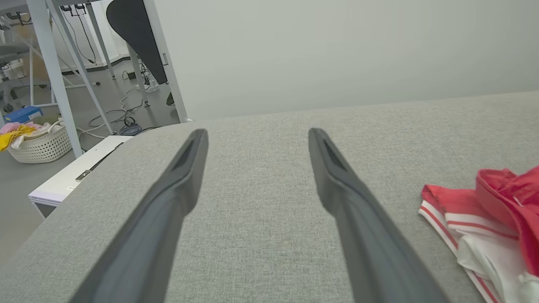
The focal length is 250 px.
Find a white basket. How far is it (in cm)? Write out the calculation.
Position in the image: (40, 150)
Edges: (35, 137), (47, 162)
Apparent span = √((47 − 35)² + (162 − 137)²) = 28 px
Physical span ≈ 13.8 cm
Depth = focal length × physical span / apparent span = 250 × 13.8 / 28 = 123.2 cm
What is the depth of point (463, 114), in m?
0.387
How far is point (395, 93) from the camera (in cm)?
69.3
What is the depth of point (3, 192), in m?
1.154
